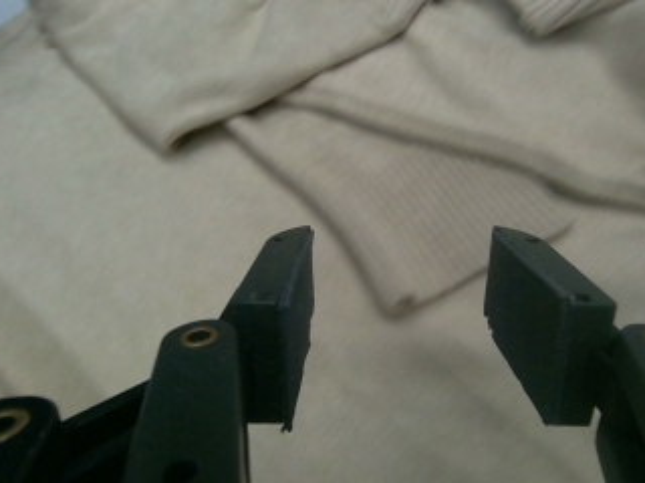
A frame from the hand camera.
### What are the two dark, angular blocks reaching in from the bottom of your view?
They are the jaws of the gripper.

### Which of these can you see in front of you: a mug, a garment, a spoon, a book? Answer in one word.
Garment

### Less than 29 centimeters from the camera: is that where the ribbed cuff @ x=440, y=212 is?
yes

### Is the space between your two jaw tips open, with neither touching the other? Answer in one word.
Yes

